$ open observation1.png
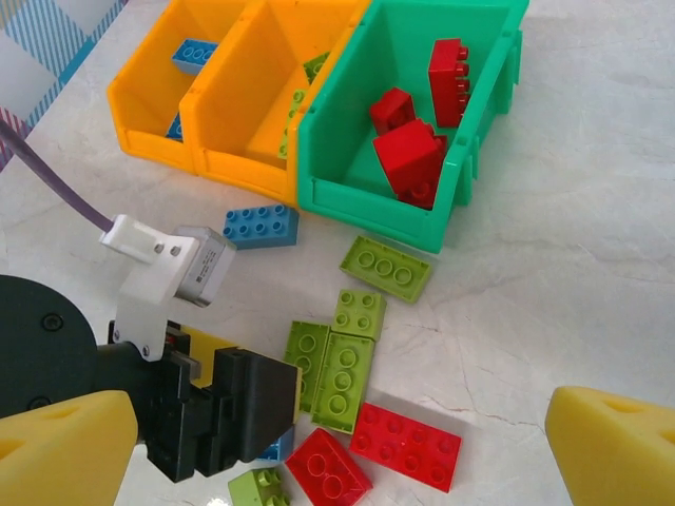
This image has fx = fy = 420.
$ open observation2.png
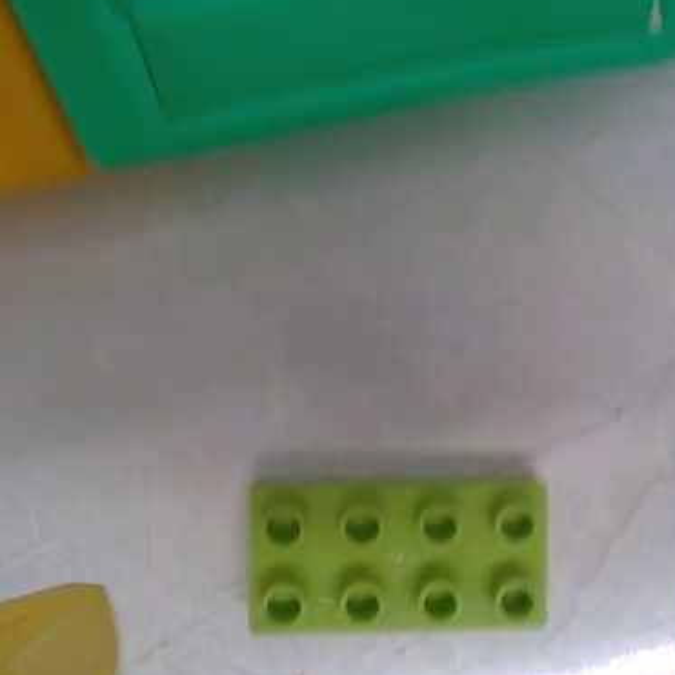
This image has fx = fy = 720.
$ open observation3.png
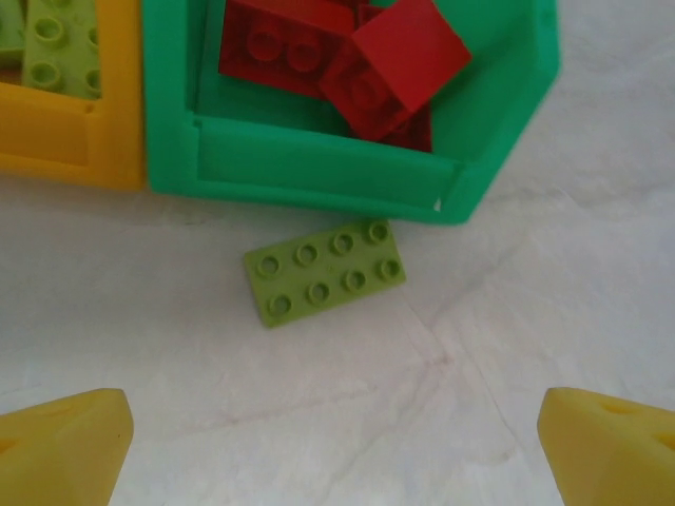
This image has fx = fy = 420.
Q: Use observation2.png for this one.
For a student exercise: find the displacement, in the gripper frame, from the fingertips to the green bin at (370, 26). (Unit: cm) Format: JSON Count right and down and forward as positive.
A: {"right_cm": -0.5, "down_cm": -6.9, "forward_cm": 6.0}
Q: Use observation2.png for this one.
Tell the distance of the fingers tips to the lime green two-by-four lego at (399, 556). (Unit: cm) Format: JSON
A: {"answer_cm": 6.1}
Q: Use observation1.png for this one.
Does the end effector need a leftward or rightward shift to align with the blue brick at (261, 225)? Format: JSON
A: {"answer": "left"}
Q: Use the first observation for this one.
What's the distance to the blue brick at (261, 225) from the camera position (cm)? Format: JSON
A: {"answer_cm": 35.4}
